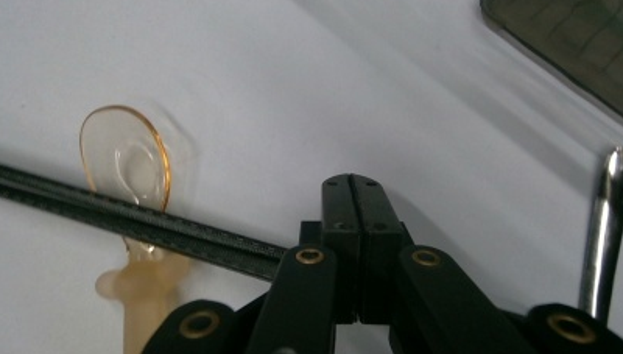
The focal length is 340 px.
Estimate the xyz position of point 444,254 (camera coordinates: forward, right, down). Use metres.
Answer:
(0.071, 0.028, 0.016)

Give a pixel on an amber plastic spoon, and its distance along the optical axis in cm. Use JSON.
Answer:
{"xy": [128, 159], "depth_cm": 11.9}

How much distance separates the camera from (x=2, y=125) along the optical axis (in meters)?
0.126

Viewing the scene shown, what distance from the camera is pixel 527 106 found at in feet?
0.385

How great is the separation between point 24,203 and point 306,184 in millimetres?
97

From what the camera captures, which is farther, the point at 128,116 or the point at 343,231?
the point at 128,116

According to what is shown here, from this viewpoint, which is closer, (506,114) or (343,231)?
(343,231)

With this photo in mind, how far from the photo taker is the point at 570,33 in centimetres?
10.5

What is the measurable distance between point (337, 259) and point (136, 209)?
0.078 metres

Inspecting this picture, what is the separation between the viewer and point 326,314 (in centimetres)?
5.5

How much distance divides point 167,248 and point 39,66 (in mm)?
93

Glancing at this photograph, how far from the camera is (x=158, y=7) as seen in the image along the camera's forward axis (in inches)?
5.40

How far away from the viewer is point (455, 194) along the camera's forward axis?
110mm

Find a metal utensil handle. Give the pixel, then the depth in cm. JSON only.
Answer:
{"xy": [606, 223], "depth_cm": 10.4}

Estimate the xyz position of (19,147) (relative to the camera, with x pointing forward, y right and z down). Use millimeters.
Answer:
(124, -107, -11)

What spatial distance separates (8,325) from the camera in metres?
0.107

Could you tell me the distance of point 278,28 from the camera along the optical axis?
0.430ft

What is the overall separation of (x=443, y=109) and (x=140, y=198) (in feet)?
0.359
